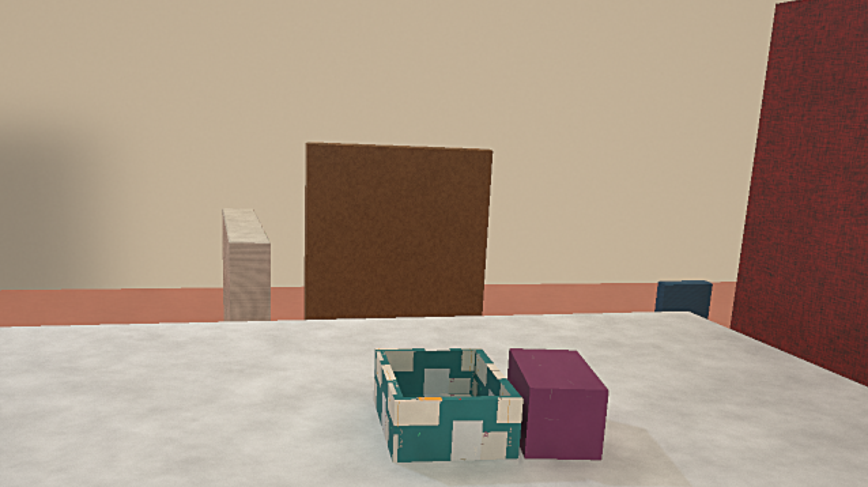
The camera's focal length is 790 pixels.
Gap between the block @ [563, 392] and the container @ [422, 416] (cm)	0.5
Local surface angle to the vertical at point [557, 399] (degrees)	0
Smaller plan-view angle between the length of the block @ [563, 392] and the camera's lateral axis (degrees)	87
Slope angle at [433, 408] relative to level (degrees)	90
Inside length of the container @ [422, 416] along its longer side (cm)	12.9
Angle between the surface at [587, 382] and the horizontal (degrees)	1
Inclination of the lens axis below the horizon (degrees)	9
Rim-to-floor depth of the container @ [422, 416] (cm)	4.5
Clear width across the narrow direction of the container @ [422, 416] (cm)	9.0
